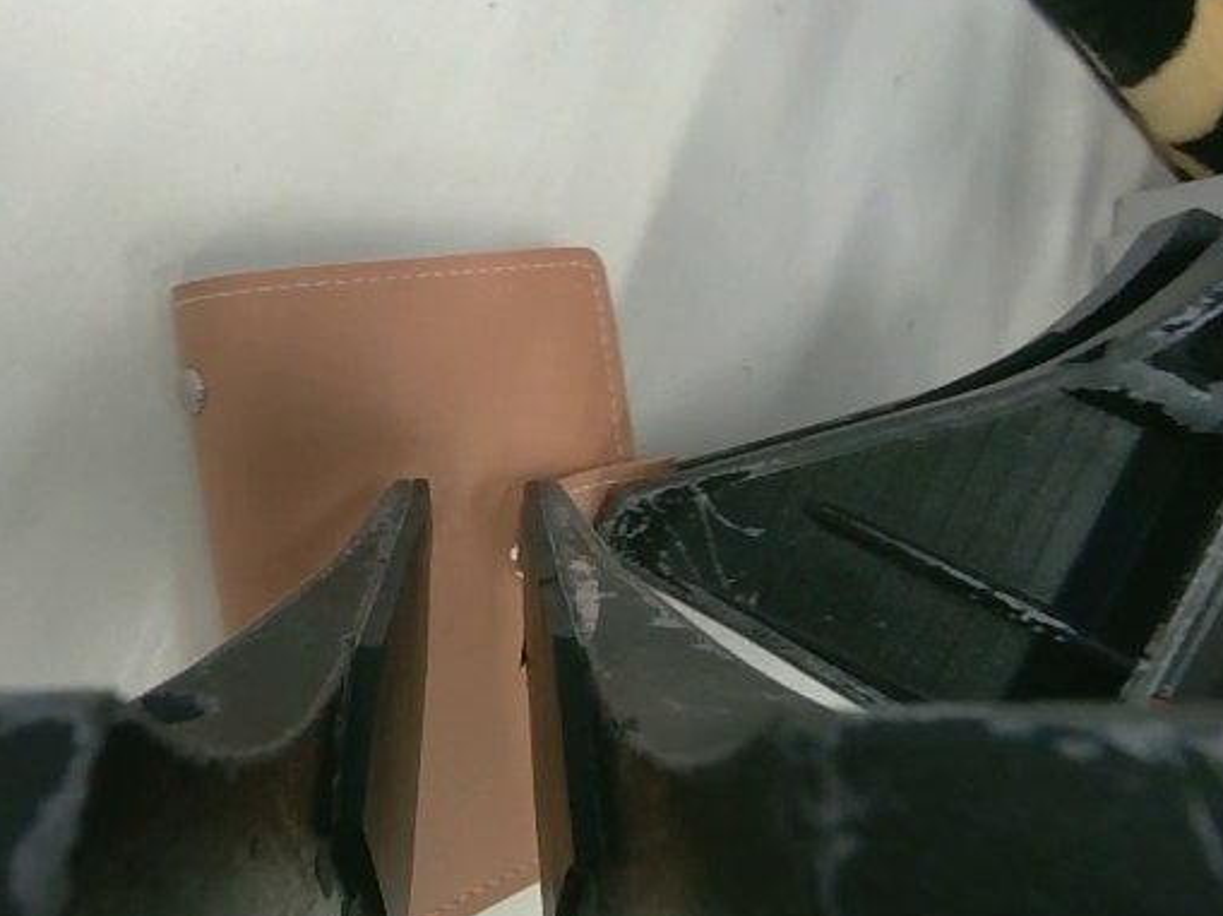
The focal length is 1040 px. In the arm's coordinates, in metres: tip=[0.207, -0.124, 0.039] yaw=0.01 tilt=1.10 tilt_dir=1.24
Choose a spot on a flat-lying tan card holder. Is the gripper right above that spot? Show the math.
Flat-lying tan card holder: at (419, 369)
Going straight down, the gripper lands at: (370, 506)
Gap right in the picture ≈ 0.002 m
Gap up in the picture ≈ 0.022 m
Picture right, in the arm's axes = (cos(yaw), sin(yaw)) = (cos(0.01), sin(0.01)) = (1.000, 0.010)
Picture up, in the arm's axes = (-sin(yaw), cos(yaw)) = (-0.010, 1.000)
Move = gap right × picture right + gap up × picture up = 0.002 × (1.000, 0.010) + 0.022 × (-0.010, 1.000) = (0.002, 0.022) m
Goal = tip + move = (0.207, -0.124) + (0.002, 0.022) = (0.209, -0.102) m
Length of the move = √(0.002² + 0.022²) = 0.022 m
Lined up (within 0.02 m)? 0.022 ≥ 0.02, so no
